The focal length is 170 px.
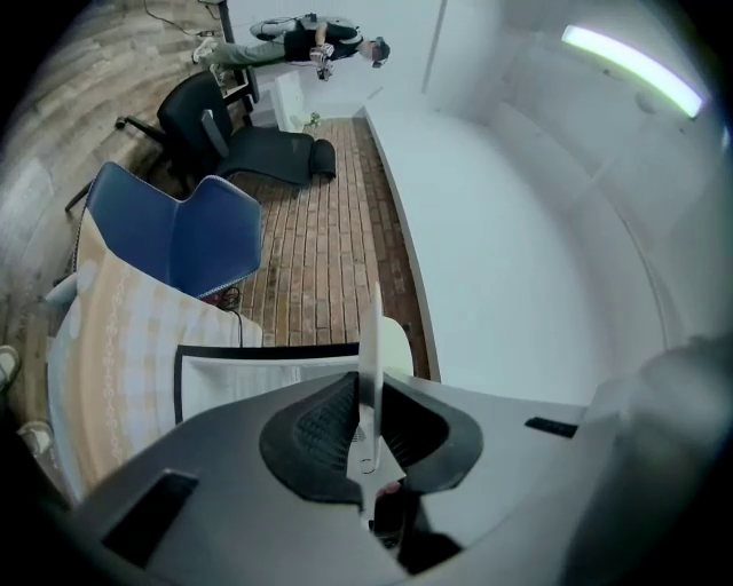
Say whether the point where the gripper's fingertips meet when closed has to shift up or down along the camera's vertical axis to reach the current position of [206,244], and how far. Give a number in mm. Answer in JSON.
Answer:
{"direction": "up", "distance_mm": 214}

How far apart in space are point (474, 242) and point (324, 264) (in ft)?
2.390

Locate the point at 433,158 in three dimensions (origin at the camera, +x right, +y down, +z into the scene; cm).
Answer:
(47.2, -91.5, 99.1)

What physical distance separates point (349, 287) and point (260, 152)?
0.957 meters

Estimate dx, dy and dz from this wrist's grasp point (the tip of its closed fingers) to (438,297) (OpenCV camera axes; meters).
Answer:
(0.265, -0.024, 0.513)

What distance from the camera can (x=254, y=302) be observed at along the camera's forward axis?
70.3cm

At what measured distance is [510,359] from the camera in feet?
1.779

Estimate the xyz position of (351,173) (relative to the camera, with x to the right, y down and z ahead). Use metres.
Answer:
(-0.103, -0.807, 1.067)

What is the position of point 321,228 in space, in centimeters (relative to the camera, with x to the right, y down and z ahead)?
(-23.7, -32.5, 87.5)

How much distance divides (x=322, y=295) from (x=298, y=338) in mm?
206

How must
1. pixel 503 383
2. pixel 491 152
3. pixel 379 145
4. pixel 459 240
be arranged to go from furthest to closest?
pixel 491 152 → pixel 379 145 → pixel 459 240 → pixel 503 383

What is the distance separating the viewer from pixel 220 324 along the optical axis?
1.397ft

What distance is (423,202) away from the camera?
0.807 meters

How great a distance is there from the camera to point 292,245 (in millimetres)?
826

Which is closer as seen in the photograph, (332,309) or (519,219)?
(332,309)

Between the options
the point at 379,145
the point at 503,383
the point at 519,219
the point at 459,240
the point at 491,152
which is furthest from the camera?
the point at 491,152

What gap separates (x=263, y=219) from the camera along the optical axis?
882 millimetres

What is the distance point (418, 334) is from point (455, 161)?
1.237m

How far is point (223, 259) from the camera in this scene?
1.657 feet

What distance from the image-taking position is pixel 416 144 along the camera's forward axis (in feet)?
3.465

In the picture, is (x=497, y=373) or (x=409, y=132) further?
(x=409, y=132)

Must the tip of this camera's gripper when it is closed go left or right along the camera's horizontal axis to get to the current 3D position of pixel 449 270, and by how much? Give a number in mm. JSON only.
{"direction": "right", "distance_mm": 337}

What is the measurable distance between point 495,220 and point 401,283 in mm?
680

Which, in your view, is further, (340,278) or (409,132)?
(409,132)

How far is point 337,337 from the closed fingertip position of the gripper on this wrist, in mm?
601

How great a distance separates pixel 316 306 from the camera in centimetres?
72.2

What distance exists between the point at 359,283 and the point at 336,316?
0.180 m
